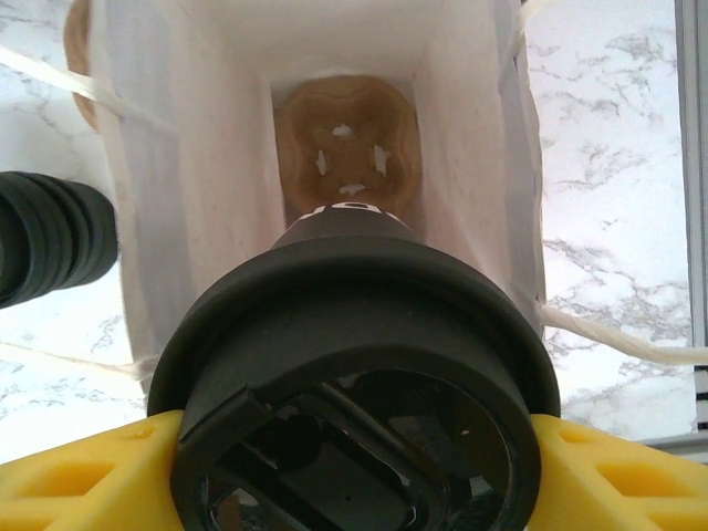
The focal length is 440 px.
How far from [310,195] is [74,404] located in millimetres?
281

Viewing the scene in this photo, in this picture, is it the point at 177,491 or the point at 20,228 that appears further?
the point at 20,228

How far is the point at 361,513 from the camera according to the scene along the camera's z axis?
0.257 ft

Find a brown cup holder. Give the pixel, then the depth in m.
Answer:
[349,160], 0.345 m

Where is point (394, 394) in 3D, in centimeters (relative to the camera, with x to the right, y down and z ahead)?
(0.7, 2.1, 7.1)

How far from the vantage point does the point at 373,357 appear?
2.65 inches

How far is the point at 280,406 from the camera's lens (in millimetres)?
68

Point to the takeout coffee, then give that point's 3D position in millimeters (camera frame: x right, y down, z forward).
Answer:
(354, 377), at (0, 17, 70)

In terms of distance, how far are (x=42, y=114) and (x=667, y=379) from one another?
1.974 ft

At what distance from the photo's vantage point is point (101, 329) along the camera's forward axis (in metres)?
0.378

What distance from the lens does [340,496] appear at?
0.077m

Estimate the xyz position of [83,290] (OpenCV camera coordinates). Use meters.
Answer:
(-0.235, 0.018, 0.375)

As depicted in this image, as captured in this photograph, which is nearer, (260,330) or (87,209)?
(260,330)

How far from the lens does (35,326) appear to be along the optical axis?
376 millimetres

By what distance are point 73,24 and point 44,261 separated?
0.523ft

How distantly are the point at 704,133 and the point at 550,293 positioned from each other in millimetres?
202

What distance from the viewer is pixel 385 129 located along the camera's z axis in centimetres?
33.6

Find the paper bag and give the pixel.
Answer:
(189, 188)

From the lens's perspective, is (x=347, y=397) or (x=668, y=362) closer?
(x=347, y=397)

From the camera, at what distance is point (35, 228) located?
0.895ft
